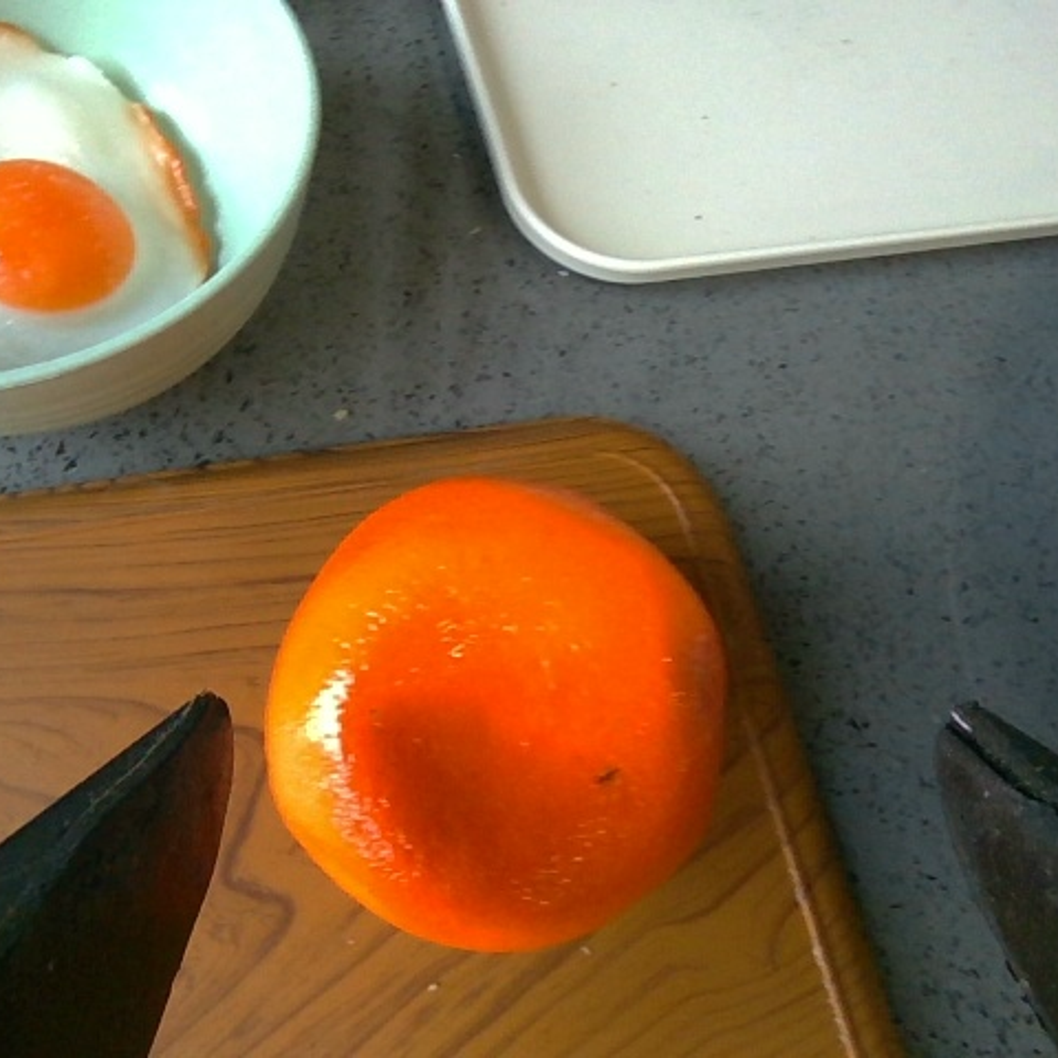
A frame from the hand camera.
Give your best guess for how wide the orange at x=497, y=699 is.
To fit around the orange at x=497, y=699, the fingers should spread 65 mm.

Guess how far the orange at x=497, y=699 is from the lens.
The range from the camera to the orange at x=497, y=699 is 118 mm.

